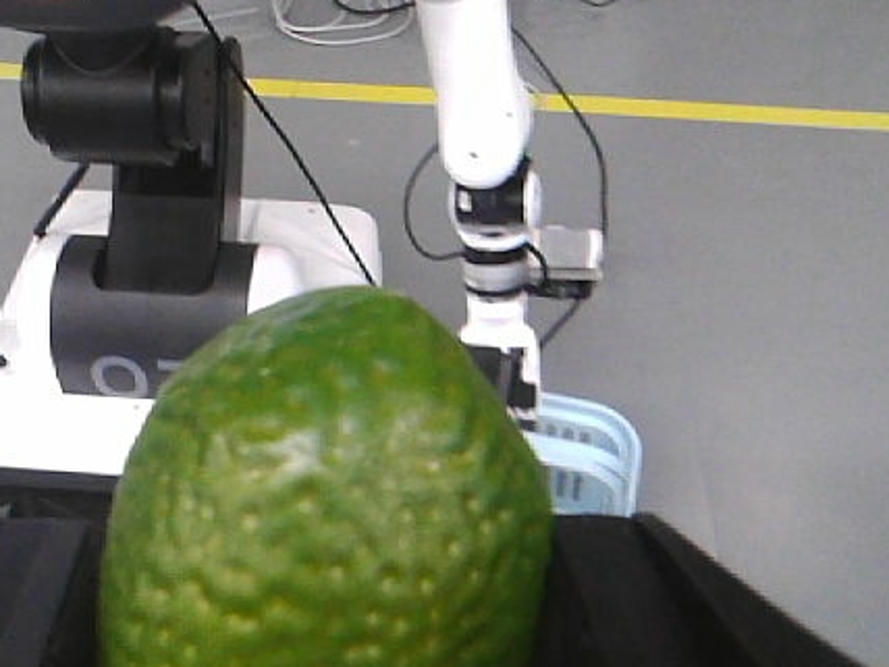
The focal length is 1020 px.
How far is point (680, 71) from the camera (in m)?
2.07
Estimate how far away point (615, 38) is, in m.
2.17
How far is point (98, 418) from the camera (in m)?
1.10
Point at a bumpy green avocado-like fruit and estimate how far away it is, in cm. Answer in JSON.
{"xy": [327, 549], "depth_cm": 10.0}
